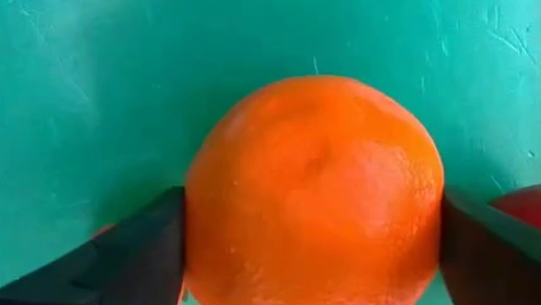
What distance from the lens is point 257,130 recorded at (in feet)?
0.302

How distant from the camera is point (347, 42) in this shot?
5.75 inches

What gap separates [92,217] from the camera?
0.140 m

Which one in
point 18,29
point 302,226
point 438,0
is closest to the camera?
point 302,226

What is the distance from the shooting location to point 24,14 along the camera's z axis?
4.90 inches

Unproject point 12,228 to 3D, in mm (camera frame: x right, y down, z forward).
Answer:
(-84, 24, 136)

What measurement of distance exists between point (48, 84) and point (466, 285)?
0.130 metres

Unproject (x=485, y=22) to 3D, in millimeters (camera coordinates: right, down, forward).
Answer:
(83, -50, 155)

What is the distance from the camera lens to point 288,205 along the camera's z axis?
0.087 metres

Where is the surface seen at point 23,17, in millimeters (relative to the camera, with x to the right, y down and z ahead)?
(-75, -41, 124)

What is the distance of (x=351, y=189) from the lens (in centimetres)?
8.7

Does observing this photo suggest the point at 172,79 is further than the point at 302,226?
Yes

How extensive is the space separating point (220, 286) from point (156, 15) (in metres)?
0.087

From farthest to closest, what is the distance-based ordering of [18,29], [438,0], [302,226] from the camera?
1. [438,0]
2. [18,29]
3. [302,226]

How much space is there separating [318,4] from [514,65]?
0.086 meters

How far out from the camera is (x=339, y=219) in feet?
0.284

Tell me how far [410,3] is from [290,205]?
10.1 centimetres

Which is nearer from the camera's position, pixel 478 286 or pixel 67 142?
pixel 478 286

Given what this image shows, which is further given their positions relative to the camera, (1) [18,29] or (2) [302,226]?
(1) [18,29]

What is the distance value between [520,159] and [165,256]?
154 mm

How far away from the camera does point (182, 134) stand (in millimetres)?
141

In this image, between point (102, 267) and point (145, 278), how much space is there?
0.011 meters

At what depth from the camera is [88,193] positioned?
5.45 inches
